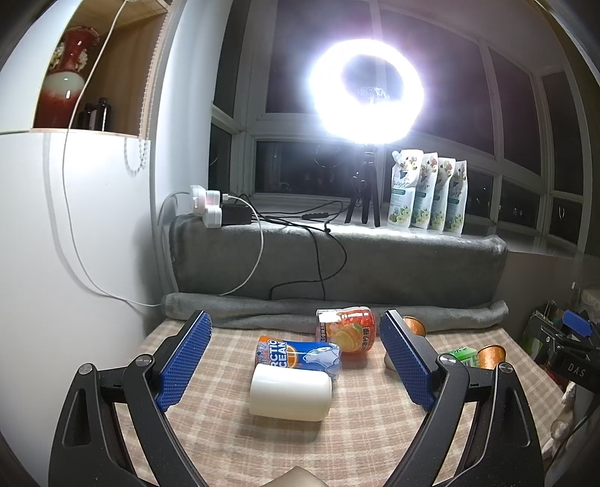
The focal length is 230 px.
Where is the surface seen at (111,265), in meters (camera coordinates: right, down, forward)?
(-0.343, 0.030, 0.331)

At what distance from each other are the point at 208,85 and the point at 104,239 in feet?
1.940

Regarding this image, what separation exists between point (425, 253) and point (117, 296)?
63.4 cm

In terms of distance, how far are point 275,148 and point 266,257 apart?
885mm

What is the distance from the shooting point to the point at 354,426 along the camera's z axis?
0.767 feet

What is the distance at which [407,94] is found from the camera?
16.68 inches

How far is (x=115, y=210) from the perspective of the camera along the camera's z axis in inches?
12.99

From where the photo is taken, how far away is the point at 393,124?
0.454m

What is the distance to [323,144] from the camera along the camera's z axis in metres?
1.119

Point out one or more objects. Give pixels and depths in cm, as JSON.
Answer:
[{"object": "white cup", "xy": [290, 392], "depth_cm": 22.8}, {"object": "blue Arctic Ocean cup", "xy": [300, 356], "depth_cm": 30.3}, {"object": "red-orange fruit cup", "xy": [348, 329], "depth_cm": 35.4}]

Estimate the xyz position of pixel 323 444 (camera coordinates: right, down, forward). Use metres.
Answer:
(0.034, 0.242, 0.209)

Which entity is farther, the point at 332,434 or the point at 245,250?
the point at 245,250

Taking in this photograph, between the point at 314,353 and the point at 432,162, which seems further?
the point at 432,162

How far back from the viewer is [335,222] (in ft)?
1.668

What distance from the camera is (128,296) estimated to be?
0.380 metres

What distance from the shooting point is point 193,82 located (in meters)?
0.490

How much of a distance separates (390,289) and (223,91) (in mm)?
1102

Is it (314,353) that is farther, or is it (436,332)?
(436,332)
